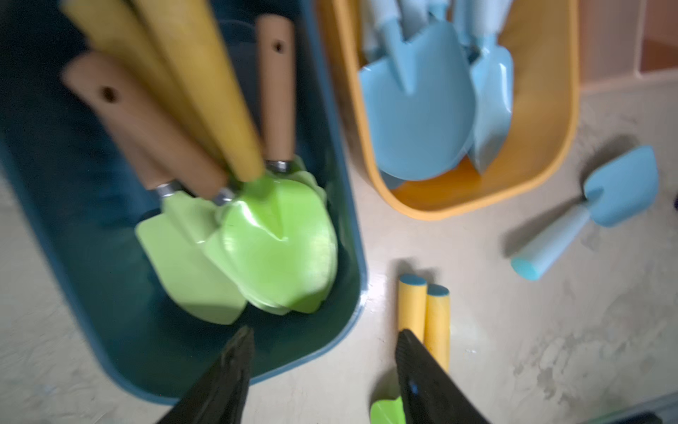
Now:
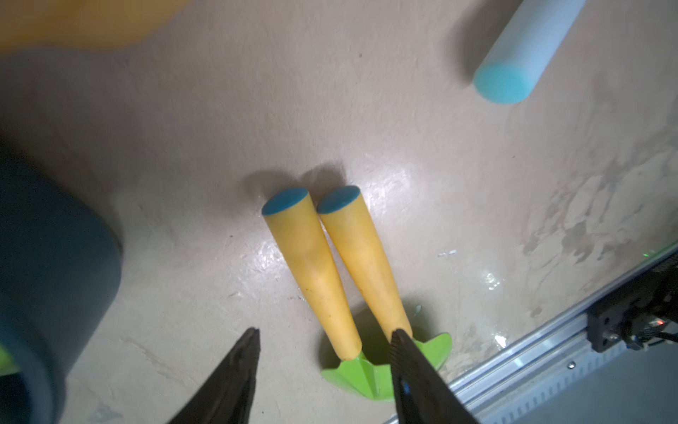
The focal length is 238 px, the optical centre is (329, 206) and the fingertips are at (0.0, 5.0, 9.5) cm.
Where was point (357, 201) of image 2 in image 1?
[447, 296]
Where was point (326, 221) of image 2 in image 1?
[429, 299]
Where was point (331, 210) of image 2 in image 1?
[433, 294]
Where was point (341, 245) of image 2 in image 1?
[432, 315]
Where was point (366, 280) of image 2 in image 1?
[436, 341]
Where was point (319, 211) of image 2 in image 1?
[427, 293]
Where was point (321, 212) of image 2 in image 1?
[428, 294]
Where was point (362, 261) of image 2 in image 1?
[439, 329]
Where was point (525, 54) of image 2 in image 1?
[538, 261]
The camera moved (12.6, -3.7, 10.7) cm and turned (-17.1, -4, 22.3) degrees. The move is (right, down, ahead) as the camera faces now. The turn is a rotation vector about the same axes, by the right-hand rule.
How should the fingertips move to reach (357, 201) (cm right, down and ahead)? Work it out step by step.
In image 1: (447, 296)
Lens distortion: small
Corrected for the turn = (447, 296) rotated by (17.1, 4, -22.3) degrees = (476, 171)
Parallax in x = 476 − 357 = 119 px
Pixels from centre = 476 − 329 = 147 px
Depth = (focal length × move right − pixels from centre × move ahead) ÷ parallax = (238 × 12.6 − 147 × 10.7) ÷ 119 = (2998.8 − 1572.9) ÷ 119 = 1425.9 ÷ 119 = 12.0 cm
Right of the camera = (x − centre x) × depth ÷ focal length = (357 − 329) × 12.0 ÷ 238 = 1.4 cm
Down from the camera = (y − centre y) × depth ÷ focal length = (201 − 206) × 12.0 ÷ 238 = -0.3 cm
From the fingertips = (right, down, depth) − fingertips = (1.4, -0.3, 12.0) − (0.0, 5.0, 9.5) = (1.4, -5.3, 2.5) cm
Between the fingers? no
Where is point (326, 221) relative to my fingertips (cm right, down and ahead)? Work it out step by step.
In image 1: (429, 299)
Lens distortion: small
Corrected for the turn = (429, 299) rotated by (17.1, 4, -22.3) degrees = (458, 181)
Parallax in x = 458 − 326 = 132 px
Pixels from centre = 458 − 329 = 129 px
Depth = (focal length × move right − pixels from centre × move ahead) ÷ parallax = (238 × 12.6 − 129 × 10.7) ÷ 132 = (2998.8 − 1380.3) ÷ 132 = 1618.5 ÷ 132 = 12.3 cm
Right of the camera = (x − centre x) × depth ÷ focal length = (326 − 329) × 12.3 ÷ 238 = -0.2 cm
Down from the camera = (y − centre y) × depth ÷ focal length = (221 − 206) × 12.3 ÷ 238 = 0.8 cm
From the fingertips = (right, down, depth) − fingertips = (-0.2, 0.8, 12.3) − (0.0, 5.0, 9.5) = (-0.2, -4.2, 2.8) cm
Between the fingers? no
